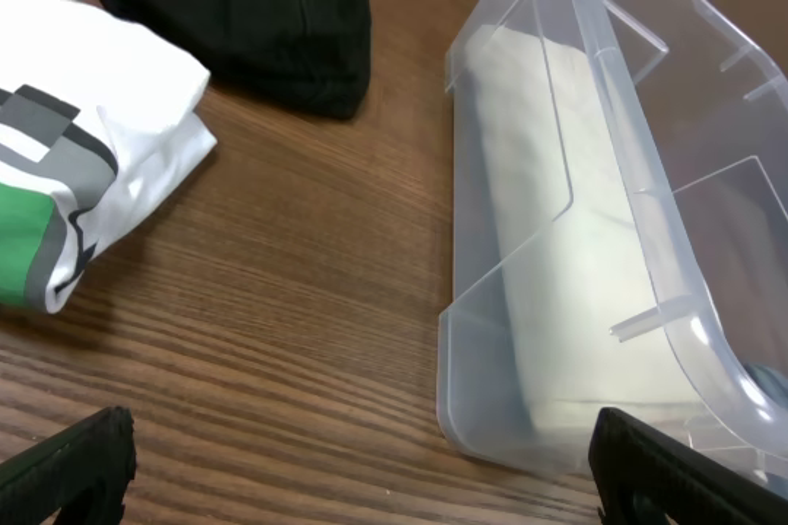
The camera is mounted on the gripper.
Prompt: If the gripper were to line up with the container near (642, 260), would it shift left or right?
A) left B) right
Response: B

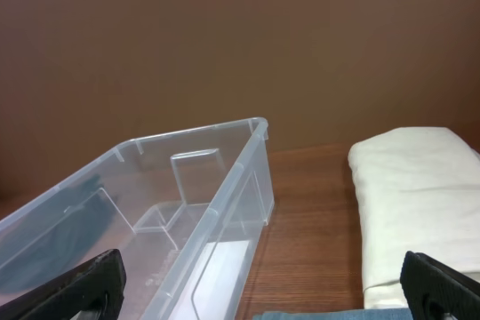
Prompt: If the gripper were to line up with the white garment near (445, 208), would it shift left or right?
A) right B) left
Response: A

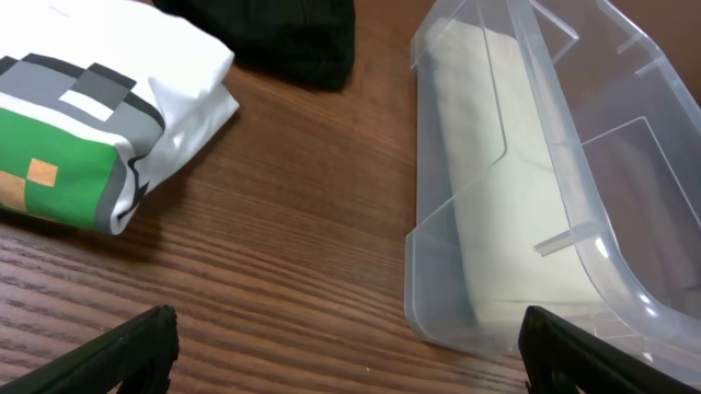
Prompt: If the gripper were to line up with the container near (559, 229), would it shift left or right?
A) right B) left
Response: A

